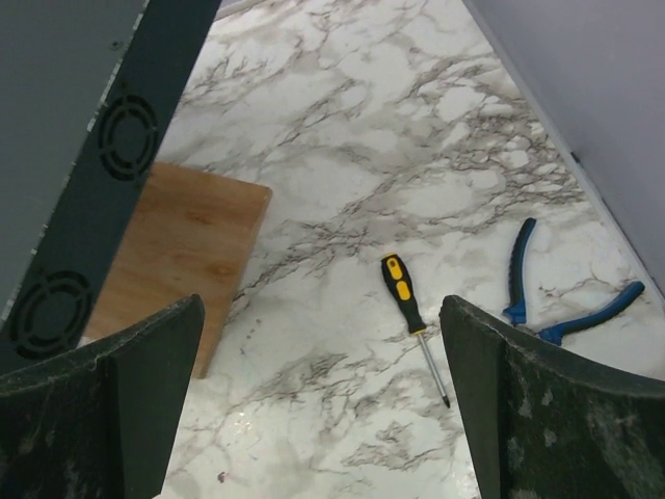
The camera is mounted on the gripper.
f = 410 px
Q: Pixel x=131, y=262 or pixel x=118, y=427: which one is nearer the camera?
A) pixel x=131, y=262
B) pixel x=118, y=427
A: B
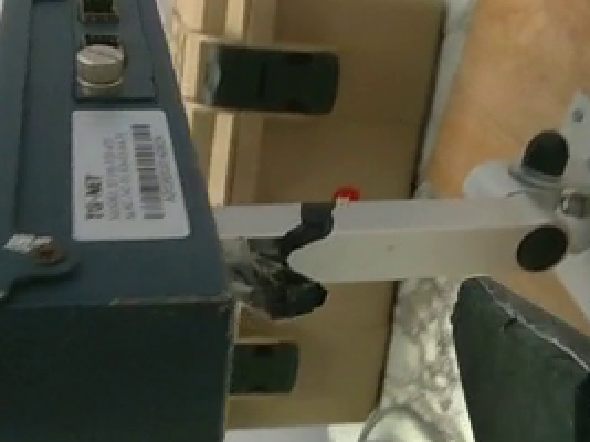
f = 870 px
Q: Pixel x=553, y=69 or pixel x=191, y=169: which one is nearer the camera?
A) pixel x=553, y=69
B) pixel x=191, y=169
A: B
